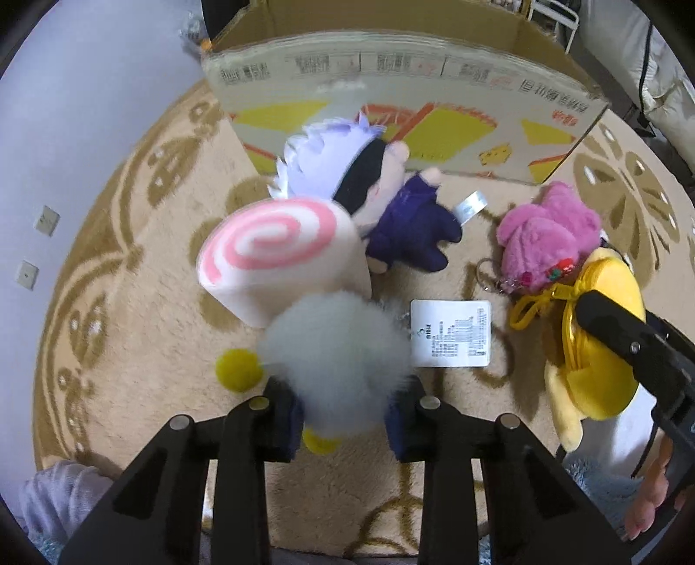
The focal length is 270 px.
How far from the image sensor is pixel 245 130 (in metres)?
0.139

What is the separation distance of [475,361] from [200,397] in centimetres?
17.1

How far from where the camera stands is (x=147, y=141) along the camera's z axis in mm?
239

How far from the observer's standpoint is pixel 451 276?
0.161 meters

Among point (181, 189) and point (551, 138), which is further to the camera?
point (181, 189)

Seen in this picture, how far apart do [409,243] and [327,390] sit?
95mm

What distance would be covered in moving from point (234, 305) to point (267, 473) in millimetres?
109

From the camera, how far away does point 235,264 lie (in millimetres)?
105

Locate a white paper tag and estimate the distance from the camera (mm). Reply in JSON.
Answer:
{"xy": [449, 332], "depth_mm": 147}

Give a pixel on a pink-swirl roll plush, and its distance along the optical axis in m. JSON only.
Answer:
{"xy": [278, 257], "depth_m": 0.102}

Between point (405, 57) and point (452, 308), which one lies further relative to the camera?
point (452, 308)

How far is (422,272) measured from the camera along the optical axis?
0.534 ft

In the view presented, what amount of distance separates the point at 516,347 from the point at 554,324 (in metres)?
0.040

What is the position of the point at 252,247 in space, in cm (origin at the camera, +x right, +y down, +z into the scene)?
(-3.8, -1.5, 10.6)

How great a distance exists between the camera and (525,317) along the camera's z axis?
137mm

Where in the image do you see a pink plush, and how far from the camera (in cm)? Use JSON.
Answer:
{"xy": [547, 234], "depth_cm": 12.3}

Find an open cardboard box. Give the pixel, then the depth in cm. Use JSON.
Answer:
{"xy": [403, 91], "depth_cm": 11.1}

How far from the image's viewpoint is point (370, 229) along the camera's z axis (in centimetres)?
14.5

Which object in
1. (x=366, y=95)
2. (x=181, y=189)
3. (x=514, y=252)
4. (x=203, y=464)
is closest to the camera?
(x=203, y=464)

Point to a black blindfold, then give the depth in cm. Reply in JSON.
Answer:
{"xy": [360, 174], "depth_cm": 12.8}

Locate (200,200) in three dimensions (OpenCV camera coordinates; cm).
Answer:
(-11.7, -6.8, 18.9)

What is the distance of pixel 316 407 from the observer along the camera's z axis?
0.080 m
